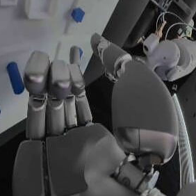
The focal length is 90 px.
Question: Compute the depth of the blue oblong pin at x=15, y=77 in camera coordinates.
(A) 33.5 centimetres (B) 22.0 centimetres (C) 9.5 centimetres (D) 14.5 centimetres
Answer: C

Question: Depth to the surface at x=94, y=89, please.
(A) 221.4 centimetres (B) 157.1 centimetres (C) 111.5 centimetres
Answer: C

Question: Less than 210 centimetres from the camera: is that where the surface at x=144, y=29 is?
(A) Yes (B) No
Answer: A

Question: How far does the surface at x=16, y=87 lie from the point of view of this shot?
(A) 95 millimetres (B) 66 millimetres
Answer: A

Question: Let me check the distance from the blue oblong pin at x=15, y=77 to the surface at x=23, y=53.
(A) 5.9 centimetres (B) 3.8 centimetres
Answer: B

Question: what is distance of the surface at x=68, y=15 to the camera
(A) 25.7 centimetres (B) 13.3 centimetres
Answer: B

